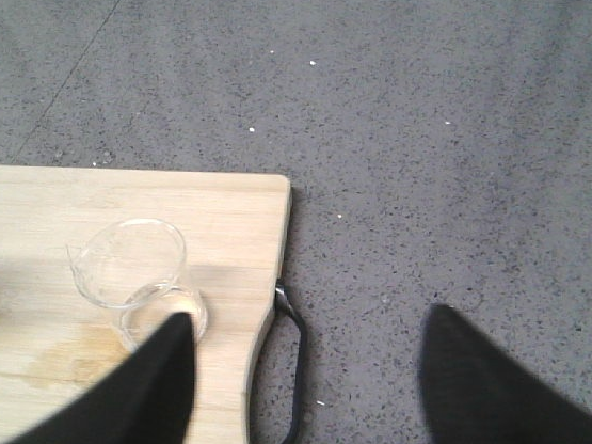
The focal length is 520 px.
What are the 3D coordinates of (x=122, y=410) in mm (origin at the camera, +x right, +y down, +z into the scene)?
(-28, 31, 89)

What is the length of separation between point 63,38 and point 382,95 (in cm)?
31.8

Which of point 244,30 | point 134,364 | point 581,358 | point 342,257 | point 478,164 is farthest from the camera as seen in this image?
point 244,30

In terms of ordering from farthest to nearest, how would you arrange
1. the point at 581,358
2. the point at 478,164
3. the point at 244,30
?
the point at 244,30 → the point at 478,164 → the point at 581,358

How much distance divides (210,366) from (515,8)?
45.4 cm

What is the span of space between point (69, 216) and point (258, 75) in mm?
206

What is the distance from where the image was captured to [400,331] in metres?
0.294

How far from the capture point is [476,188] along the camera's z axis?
35.9 cm

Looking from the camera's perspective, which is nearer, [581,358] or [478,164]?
[581,358]

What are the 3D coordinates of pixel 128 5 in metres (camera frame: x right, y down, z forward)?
(-0.175, -0.227, 0.551)

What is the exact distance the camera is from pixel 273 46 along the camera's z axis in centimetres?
48.7

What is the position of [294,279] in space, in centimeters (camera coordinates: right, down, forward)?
(-0.1, 3.5, 32.1)

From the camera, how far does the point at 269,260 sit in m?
0.308

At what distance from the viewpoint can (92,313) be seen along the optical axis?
0.294 metres

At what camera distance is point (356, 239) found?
337 millimetres

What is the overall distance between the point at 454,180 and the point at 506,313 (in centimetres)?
10.6

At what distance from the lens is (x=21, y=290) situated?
307 mm

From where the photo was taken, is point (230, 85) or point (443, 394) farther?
point (230, 85)

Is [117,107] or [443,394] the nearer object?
[443,394]

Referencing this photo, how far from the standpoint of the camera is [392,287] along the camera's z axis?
1.024ft

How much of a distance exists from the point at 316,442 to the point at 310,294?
0.274 feet

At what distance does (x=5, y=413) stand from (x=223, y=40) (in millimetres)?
363

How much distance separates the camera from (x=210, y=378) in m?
0.265
